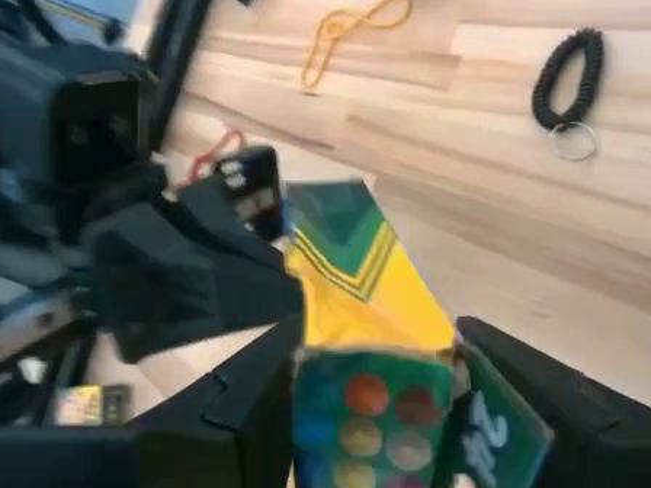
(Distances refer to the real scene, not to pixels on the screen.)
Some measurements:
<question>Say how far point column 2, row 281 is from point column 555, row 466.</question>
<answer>Approximately 17.6 cm</answer>
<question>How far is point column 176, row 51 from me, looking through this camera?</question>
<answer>Approximately 54.5 cm</answer>
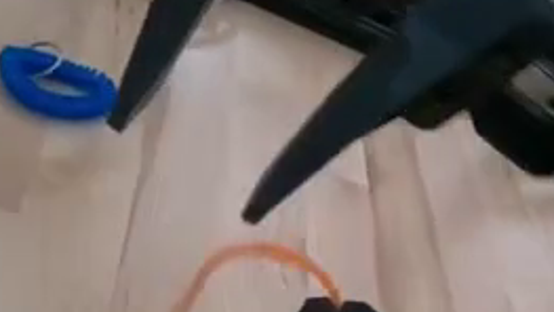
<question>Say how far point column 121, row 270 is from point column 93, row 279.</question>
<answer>Approximately 1.3 cm</answer>
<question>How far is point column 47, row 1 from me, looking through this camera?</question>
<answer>Approximately 40.5 cm</answer>
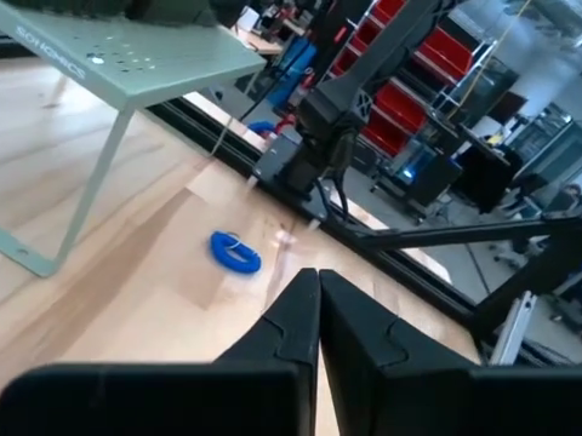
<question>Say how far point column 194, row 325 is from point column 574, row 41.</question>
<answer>Approximately 479.2 cm</answer>
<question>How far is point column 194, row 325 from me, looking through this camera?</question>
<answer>Approximately 31.2 cm</answer>
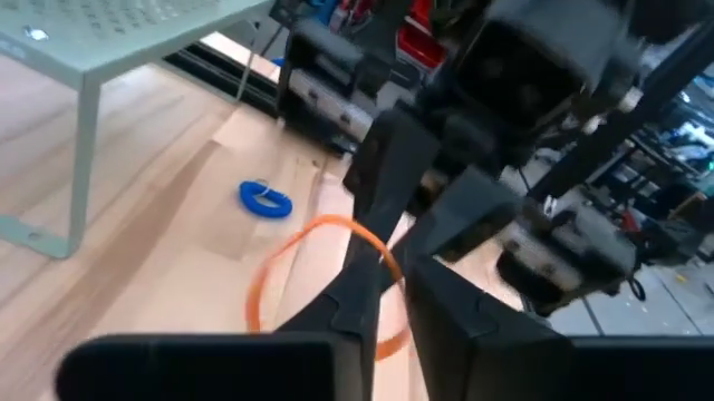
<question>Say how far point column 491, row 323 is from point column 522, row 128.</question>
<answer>Approximately 12.6 cm</answer>
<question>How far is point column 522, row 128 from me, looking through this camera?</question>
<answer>Approximately 16.2 cm</answer>
